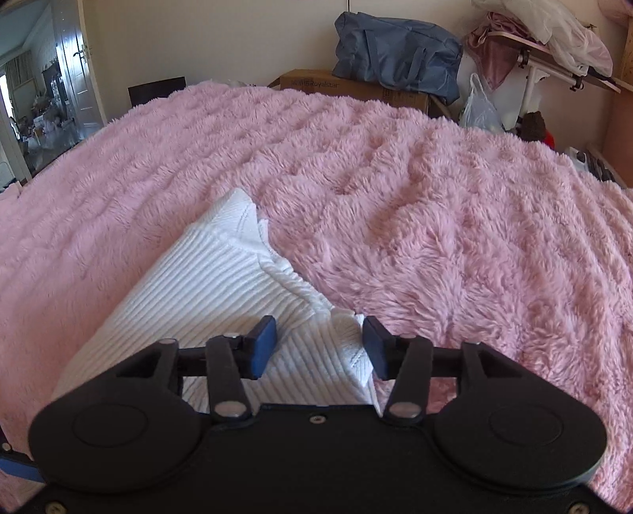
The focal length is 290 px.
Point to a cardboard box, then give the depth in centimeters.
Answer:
(348, 85), 109.7 centimeters

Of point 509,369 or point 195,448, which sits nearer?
point 195,448

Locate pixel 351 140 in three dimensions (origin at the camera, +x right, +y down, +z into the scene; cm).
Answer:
(4.7, -16.8, 40.1)

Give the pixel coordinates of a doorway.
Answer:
[36,99]

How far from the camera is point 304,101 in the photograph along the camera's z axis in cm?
52.4

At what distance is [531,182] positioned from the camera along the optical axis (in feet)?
1.12

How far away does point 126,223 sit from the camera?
28.3 cm

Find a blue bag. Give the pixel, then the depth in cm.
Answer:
(395, 48), 91.4 cm

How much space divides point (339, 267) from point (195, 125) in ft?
1.38

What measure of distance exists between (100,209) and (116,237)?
0.290 ft

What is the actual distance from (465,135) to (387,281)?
1.334 feet

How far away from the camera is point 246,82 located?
4.850ft

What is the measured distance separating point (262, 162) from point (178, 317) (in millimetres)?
232

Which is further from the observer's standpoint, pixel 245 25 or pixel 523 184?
pixel 245 25

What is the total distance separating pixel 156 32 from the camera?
1377 mm

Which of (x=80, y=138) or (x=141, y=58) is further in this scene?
(x=80, y=138)

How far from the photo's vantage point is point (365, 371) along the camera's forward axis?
0.486 feet

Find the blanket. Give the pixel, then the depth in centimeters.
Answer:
(435, 221), 24.2 centimeters

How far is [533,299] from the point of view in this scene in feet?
0.64

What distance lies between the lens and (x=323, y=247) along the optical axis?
228 mm

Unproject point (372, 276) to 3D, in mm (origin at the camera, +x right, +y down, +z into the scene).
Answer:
(39, 14, 211)

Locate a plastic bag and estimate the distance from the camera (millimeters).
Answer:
(481, 111), 948 millimeters
